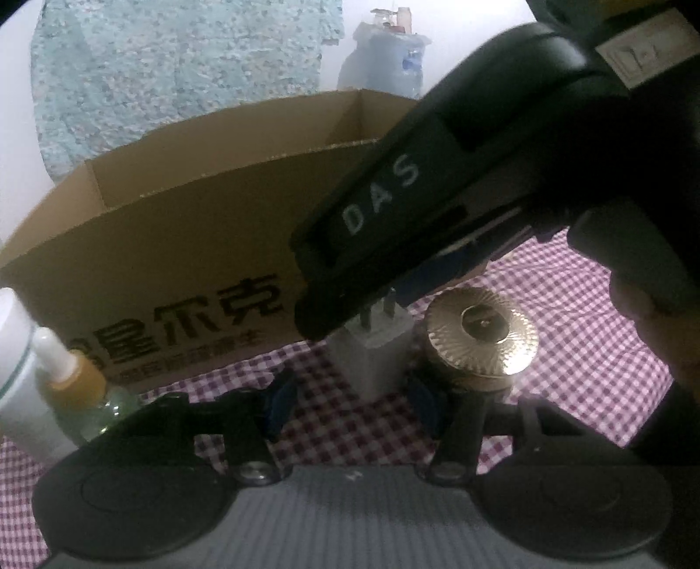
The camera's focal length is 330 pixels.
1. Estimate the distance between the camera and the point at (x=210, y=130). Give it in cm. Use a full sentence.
From the lens, the point at (x=210, y=130) is about 27.9 centimetres away.
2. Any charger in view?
Yes.
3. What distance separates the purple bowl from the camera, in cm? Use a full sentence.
I can't tell, because I don't see any purple bowl.
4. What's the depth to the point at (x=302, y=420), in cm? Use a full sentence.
In this image, the depth of the point at (x=302, y=420) is roughly 16.3 centimetres.
